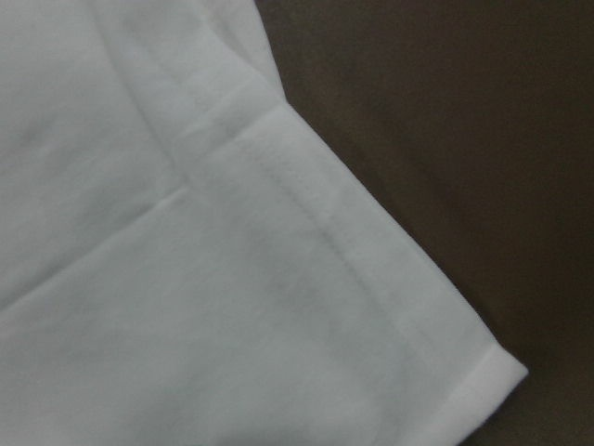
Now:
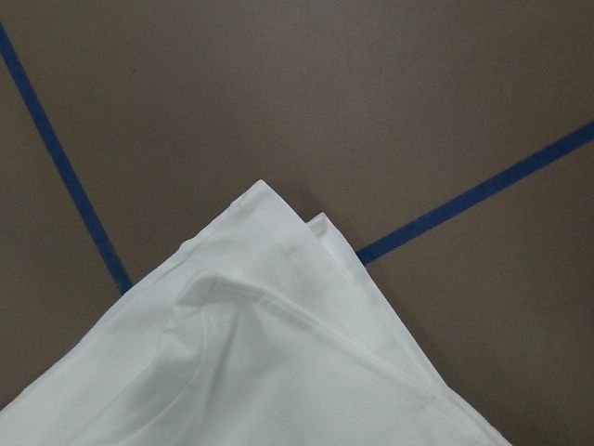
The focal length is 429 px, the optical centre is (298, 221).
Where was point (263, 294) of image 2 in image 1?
out of view
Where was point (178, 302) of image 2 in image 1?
out of view
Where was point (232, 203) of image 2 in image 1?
out of view
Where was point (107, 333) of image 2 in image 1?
out of view
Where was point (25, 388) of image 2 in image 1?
out of view
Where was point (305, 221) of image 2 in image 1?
out of view
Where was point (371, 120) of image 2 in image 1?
out of view
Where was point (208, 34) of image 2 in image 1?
out of view
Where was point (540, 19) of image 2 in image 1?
out of view
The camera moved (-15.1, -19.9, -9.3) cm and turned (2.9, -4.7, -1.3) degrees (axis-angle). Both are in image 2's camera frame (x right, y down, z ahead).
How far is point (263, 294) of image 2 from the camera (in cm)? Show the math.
Match in image 1: out of view, so can't triangulate
Depth by eye ≈ 26.9 cm
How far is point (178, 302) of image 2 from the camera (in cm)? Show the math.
Match in image 1: out of view, so can't triangulate
Depth by eye ≈ 27.5 cm
